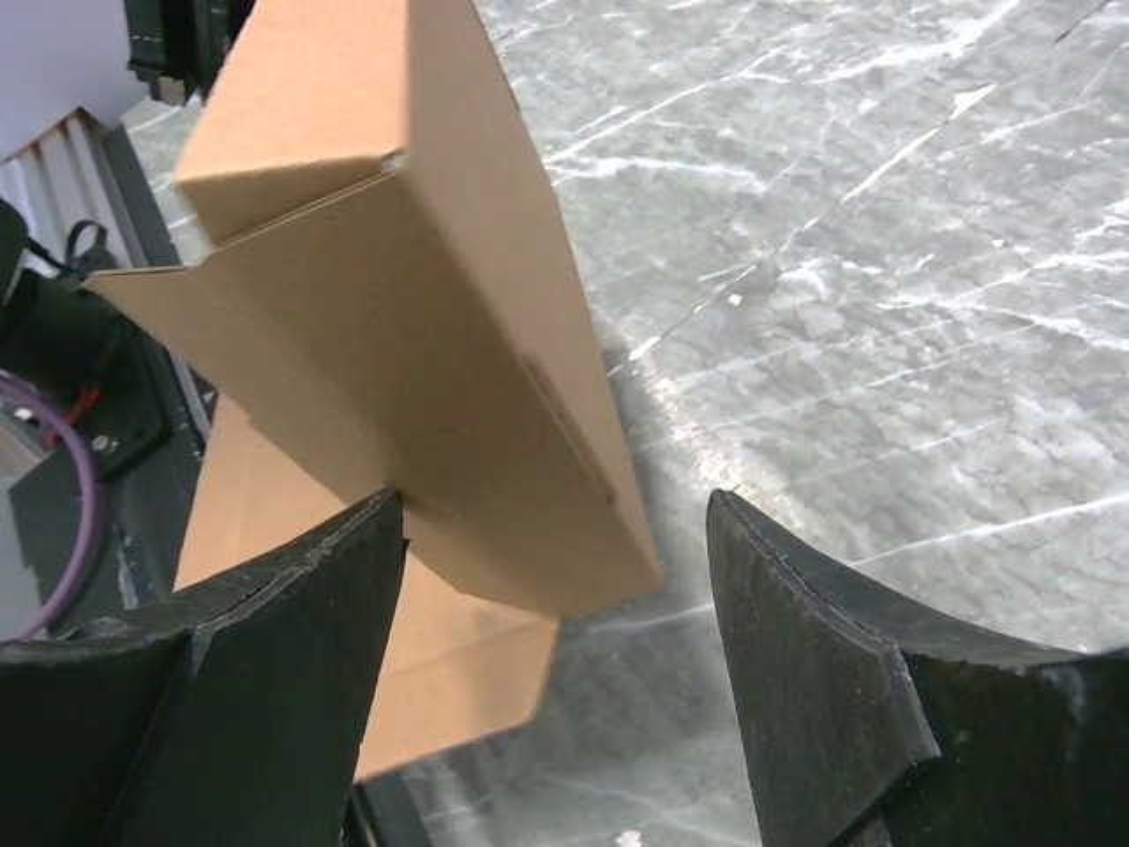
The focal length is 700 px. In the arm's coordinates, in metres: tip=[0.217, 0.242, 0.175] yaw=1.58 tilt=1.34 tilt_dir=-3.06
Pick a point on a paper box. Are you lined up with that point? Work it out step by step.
Paper box: pixel (385, 304)
Going straight down, the gripper lands at: (560, 513)
Gap right in the picture ≈ -0.007 m
Gap up in the picture ≈ 0.014 m
Picture right, in the arm's axes = (cos(yaw), sin(yaw)) = (cos(1.58), sin(1.58)) = (-0.009, 1.000)
Picture up, in the arm's axes = (-sin(yaw), cos(yaw)) = (-1.000, -0.009)
Move = gap right × picture right + gap up × picture up = -0.007 × (-0.009, 1.000) + 0.014 × (-1.000, -0.009) = (-0.014, -0.007) m
New position = tip + move = (0.217, 0.242) + (-0.014, -0.007) = (0.203, 0.235) m
Length of the move = √((-0.014)² + (-0.007)²) = 0.016 m
Lined up (within 0.02 m)? 0.016 < 0.02, so yes
